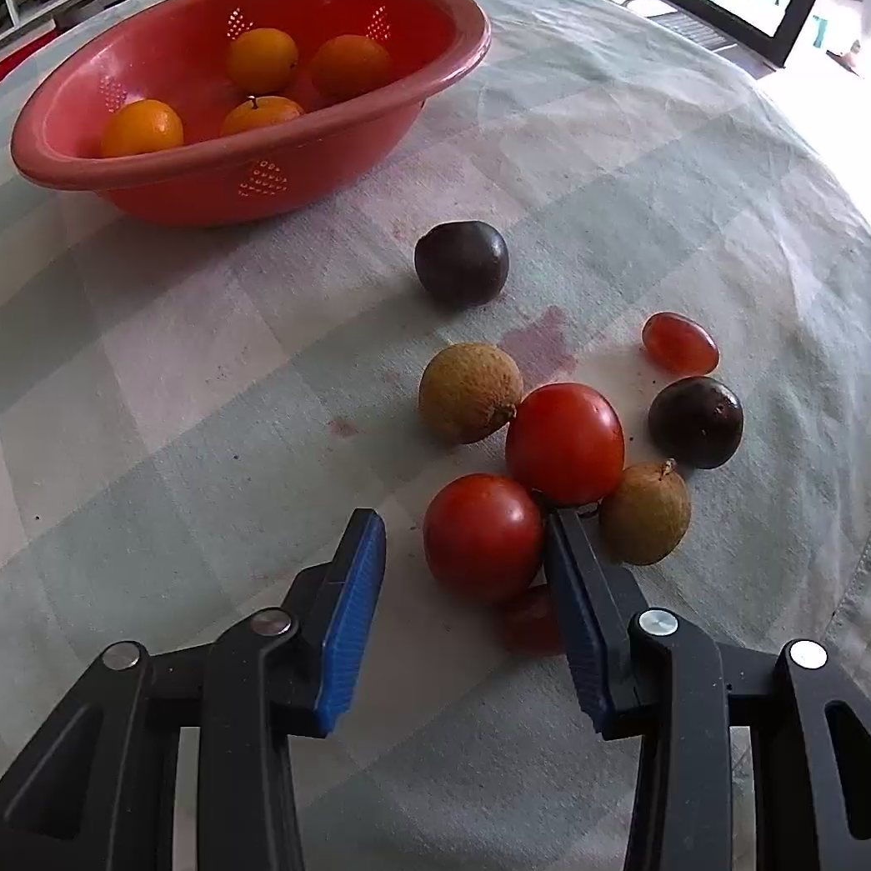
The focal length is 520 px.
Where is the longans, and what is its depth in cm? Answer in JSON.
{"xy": [467, 394], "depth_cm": 13.0}
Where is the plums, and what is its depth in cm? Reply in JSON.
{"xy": [463, 262], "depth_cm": 15.5}
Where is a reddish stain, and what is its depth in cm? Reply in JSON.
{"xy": [546, 348], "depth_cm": 16.6}
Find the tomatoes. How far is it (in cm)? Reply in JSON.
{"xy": [483, 544], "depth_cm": 10.8}
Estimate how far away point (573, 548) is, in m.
0.100
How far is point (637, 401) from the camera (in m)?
0.161
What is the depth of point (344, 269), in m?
0.172
